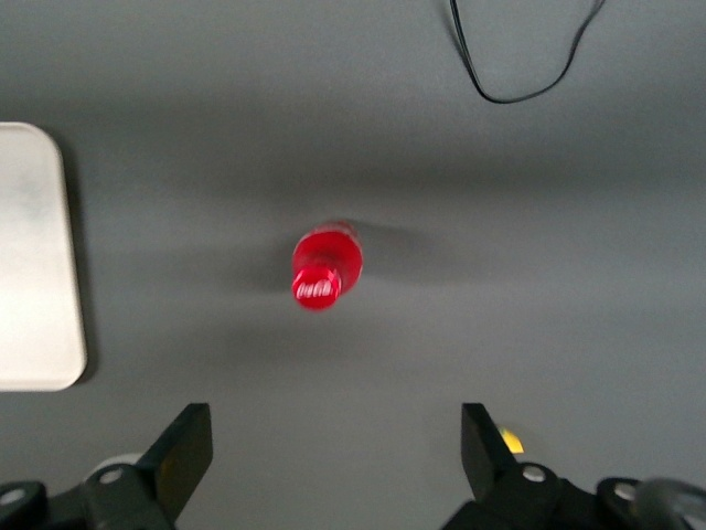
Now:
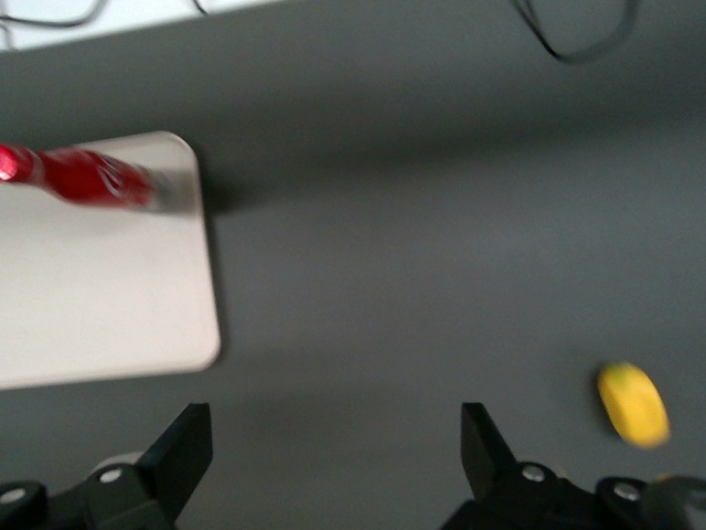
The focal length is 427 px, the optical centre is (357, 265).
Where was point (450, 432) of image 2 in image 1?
[322, 472]
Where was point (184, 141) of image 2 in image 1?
[49, 136]
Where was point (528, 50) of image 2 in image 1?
[454, 82]
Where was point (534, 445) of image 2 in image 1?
[403, 491]
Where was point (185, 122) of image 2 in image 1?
[49, 109]
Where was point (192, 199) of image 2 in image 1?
[55, 202]
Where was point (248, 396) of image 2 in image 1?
[115, 419]
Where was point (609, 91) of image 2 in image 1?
[533, 143]
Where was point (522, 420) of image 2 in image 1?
[395, 467]
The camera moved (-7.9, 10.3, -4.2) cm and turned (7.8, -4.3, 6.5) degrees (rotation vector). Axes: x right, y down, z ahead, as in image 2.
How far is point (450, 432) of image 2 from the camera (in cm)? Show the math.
In image 1: (322, 472)
Lens distortion: small
Without the rotation = (322, 472) rotated by (-7.8, 4.3, -6.5) degrees = (382, 550)
Disparity in y = 550 - 432 = 118 px
Pixels from centre = 550 - 265 = 285 px
Depth = (focal length * move down - pixels from centre * move ahead) / disparity = (427 * 10.3 - 285 * (-4.2)) / 118 = (4398.1 - (-1197)) / 118 = 5595.1 / 118 = 47.4 cm
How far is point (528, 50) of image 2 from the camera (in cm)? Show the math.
In image 1: (454, 82)
Lens distortion: small
Without the rotation = (454, 82) rotated by (-7.8, 4.3, -6.5) degrees = (465, 134)
Disparity in y = 134 - 50 = 84 px
Pixels from centre = 134 - 265 = -131 px
Depth = (focal length * move down - pixels from centre * move ahead) / disparity = (427 * 10.3 - (-131) * (-4.2)) / 84 = (4398.1 - 550.2) / 84 = 3847.9 / 84 = 45.8 cm
